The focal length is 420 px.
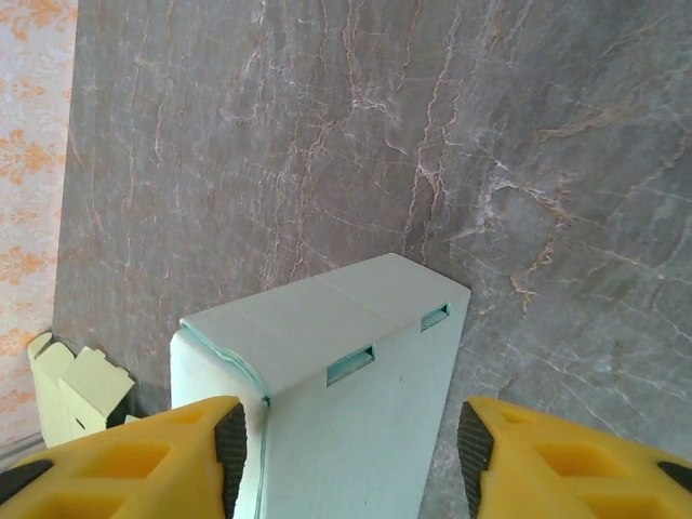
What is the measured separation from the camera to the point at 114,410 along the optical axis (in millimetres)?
387

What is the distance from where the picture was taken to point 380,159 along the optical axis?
0.604 ft

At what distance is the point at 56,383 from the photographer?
0.497 metres

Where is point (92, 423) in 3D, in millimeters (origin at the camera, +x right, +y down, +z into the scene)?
(-251, 163, 407)

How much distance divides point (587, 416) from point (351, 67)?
167 millimetres

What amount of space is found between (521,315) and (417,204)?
0.059m

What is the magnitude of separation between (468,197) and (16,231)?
491 mm

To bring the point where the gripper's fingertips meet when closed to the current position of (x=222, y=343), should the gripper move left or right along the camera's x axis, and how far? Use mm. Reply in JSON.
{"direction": "left", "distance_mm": 34}

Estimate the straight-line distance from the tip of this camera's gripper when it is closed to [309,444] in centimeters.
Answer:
2.8

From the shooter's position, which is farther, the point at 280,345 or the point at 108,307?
the point at 108,307

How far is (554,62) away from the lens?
13.6 cm

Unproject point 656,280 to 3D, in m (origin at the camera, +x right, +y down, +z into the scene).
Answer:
(0.094, 0.008, 0.128)

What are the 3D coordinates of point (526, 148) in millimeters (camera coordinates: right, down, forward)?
(61, -37, 146)

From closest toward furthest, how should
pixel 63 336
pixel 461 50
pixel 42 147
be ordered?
pixel 461 50 → pixel 42 147 → pixel 63 336

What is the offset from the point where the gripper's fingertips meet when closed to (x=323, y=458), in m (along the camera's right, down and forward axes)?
(-0.008, 0.023, 0.028)

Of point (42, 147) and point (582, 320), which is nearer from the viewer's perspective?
point (582, 320)

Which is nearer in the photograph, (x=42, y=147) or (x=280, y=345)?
(x=280, y=345)

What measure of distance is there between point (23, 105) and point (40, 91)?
19mm

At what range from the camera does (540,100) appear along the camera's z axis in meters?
0.140

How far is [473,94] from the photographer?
0.154 m

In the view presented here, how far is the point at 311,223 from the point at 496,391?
0.382 ft

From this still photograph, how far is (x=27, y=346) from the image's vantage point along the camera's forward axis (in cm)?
56.6

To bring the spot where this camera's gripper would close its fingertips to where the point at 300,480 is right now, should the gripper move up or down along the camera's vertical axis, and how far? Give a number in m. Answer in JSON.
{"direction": "down", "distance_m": 0.027}

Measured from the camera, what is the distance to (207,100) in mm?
255

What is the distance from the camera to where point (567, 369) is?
5.90 inches

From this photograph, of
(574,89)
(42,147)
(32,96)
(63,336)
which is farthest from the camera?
(63,336)

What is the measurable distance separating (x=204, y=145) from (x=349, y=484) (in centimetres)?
21.2
